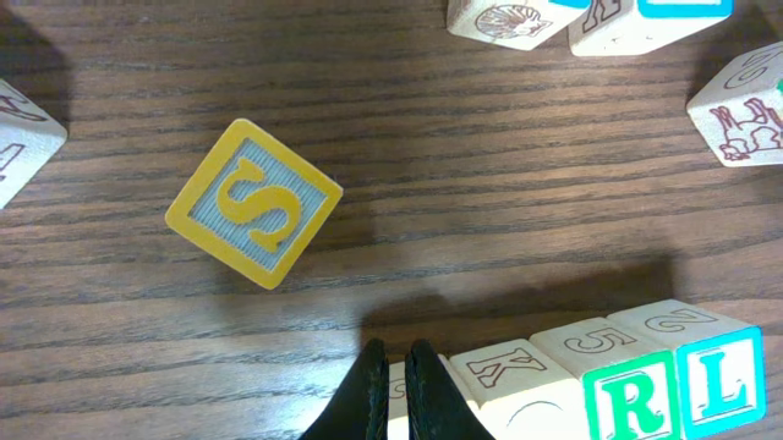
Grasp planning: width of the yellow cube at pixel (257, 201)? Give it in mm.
Roughly 29mm.
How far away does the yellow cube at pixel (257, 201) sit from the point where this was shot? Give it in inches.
Roughly 3.6in.
